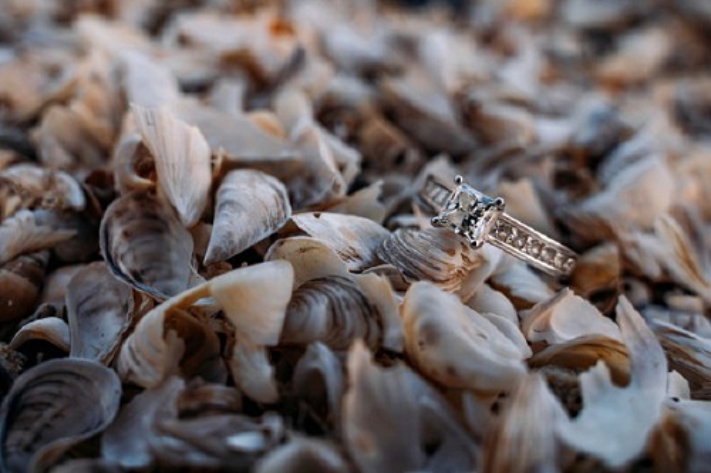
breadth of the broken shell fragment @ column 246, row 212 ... 8 millimeters
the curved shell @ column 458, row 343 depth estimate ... 116 millimeters
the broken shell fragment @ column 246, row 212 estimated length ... 12 millimeters
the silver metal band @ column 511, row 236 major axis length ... 21 millimeters
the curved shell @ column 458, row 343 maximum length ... 14 millimeters
